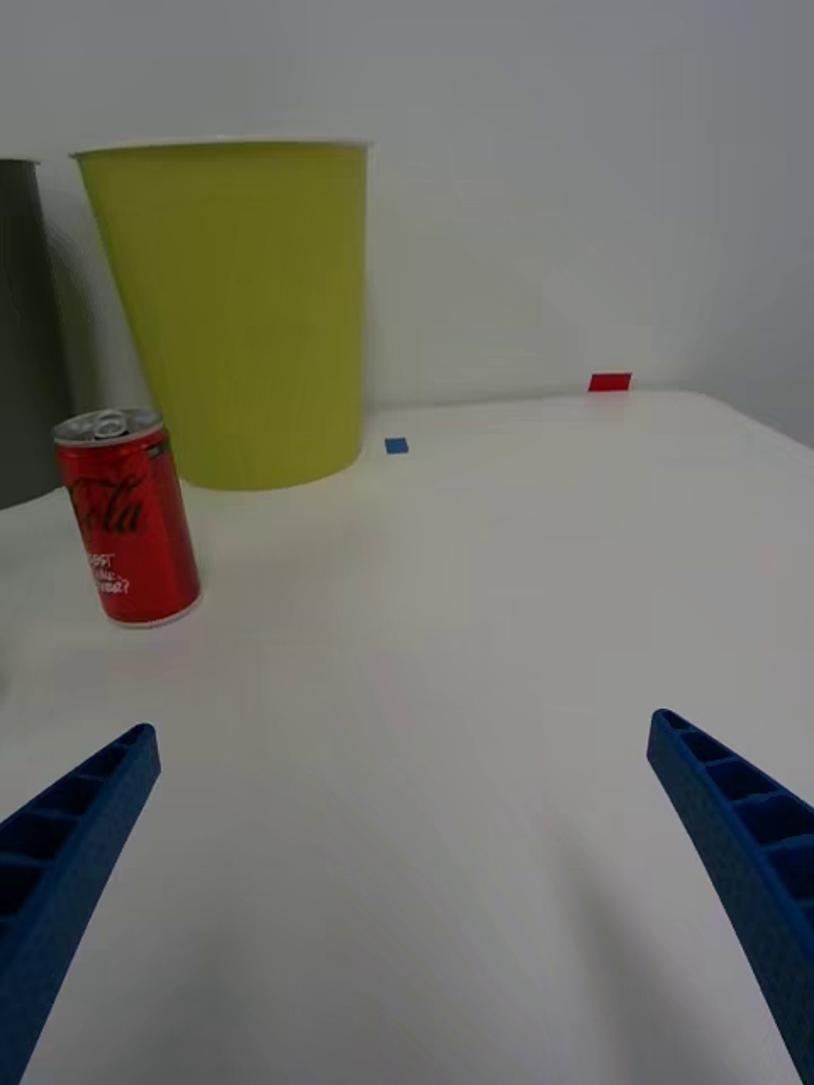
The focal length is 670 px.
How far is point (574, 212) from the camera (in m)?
0.609
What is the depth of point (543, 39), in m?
0.537
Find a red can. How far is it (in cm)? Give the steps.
Position in the image: (128, 517)
Edges: (103, 411), (157, 625)
Apparent span = sqrt((157 - 103)**2 + (625 - 411)**2) = 221 px
True span ~ 11.4 cm
Depth = focal length * true span / apparent span = 670 * 11.4 / 221 = 34.6 cm
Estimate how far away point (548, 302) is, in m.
0.648
